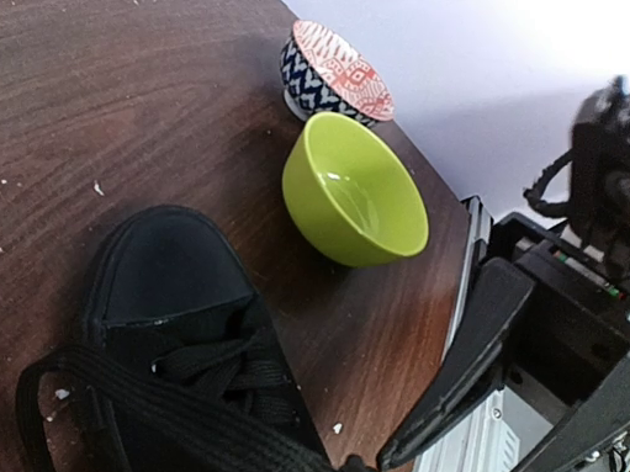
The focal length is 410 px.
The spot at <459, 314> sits 15 inches from the camera.
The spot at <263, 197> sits 11 inches from the camera.
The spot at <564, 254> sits 5 inches from the camera.
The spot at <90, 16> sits 10 inches from the camera.
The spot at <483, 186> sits 23 inches from the camera.
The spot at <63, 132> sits 7 inches from the camera.
